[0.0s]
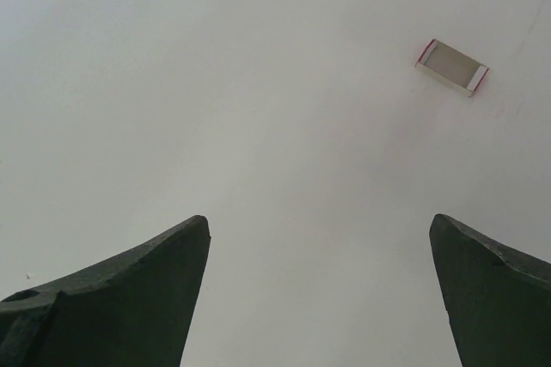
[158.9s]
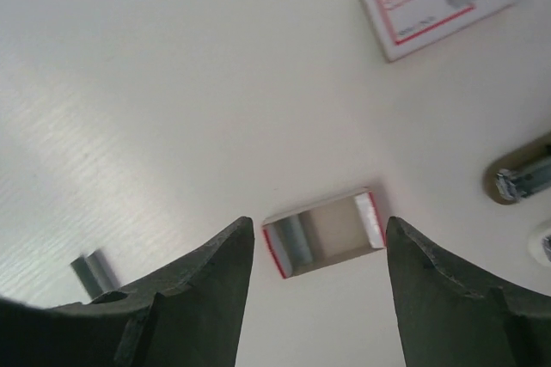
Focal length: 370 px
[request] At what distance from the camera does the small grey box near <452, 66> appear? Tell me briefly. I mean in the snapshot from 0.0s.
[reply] Around 39.7 cm.
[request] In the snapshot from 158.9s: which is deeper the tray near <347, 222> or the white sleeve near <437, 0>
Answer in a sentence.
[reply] That would be the tray.
